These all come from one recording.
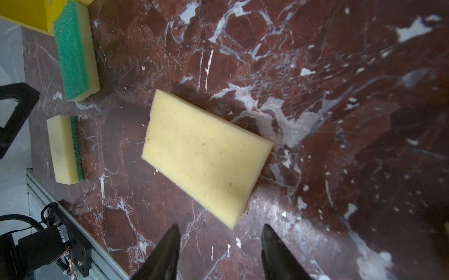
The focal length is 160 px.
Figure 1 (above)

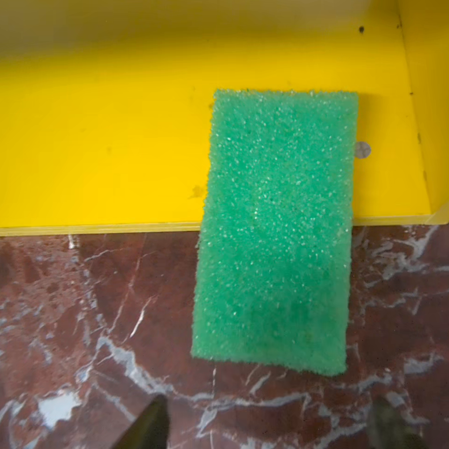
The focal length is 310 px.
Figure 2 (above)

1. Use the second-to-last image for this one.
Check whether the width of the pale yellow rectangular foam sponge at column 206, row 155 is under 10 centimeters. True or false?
True
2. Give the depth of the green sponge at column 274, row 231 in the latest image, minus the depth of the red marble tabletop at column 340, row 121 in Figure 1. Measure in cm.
4.1 centimeters
